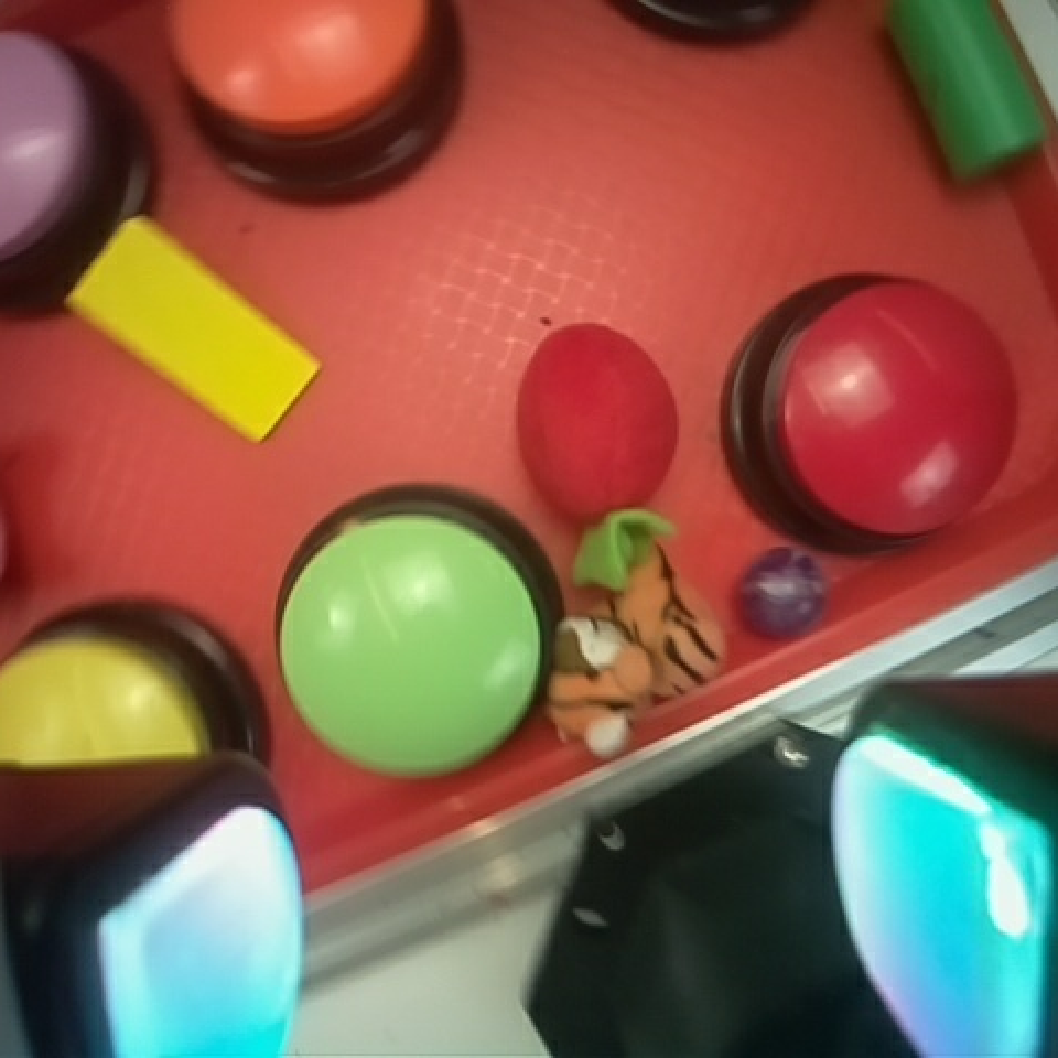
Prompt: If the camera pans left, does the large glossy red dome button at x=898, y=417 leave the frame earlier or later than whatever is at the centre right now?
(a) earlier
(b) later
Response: (a) earlier

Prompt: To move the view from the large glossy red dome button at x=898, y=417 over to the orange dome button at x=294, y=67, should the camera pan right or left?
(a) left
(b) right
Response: (a) left

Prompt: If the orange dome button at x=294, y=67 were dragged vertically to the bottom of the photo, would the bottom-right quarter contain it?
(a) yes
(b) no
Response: (b) no

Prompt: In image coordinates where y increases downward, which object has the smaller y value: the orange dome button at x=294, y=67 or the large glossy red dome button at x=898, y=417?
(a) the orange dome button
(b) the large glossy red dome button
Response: (a) the orange dome button

